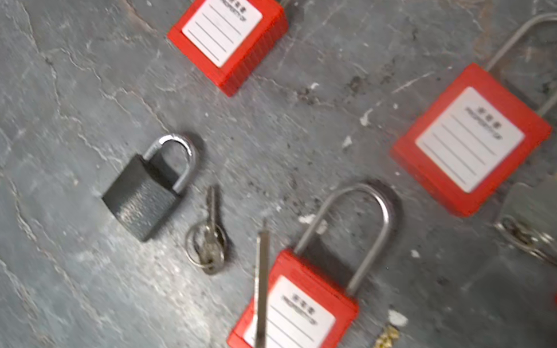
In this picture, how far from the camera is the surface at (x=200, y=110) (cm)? 19.8 cm
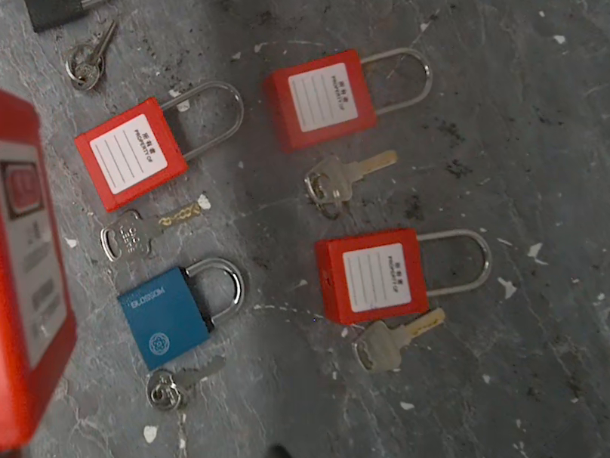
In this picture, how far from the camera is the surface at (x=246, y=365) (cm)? 27.5 cm
